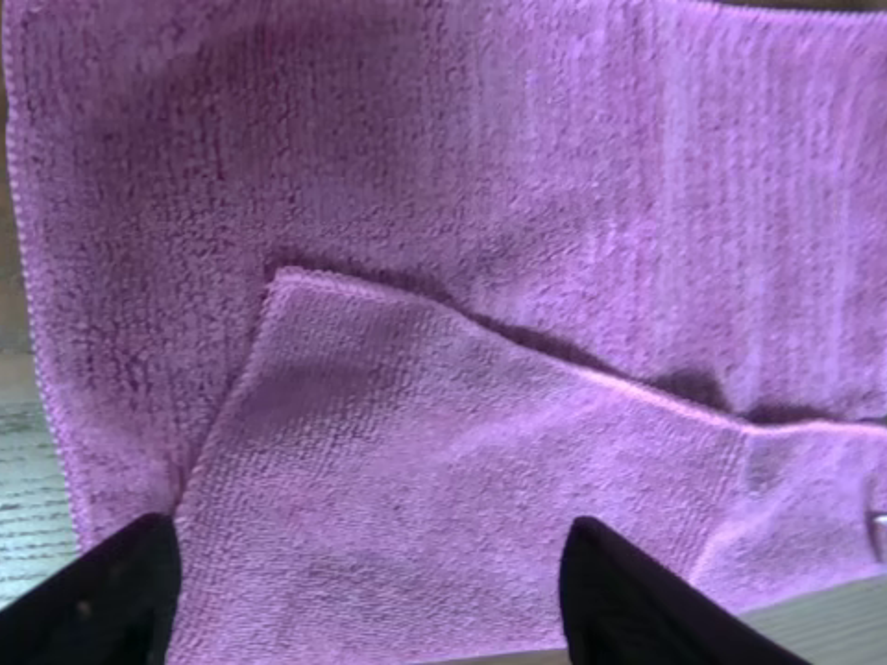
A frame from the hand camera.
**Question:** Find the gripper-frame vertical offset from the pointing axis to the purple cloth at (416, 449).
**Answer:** down 3.8 centimeters

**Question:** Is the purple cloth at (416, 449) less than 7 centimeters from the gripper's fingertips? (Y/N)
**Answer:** N

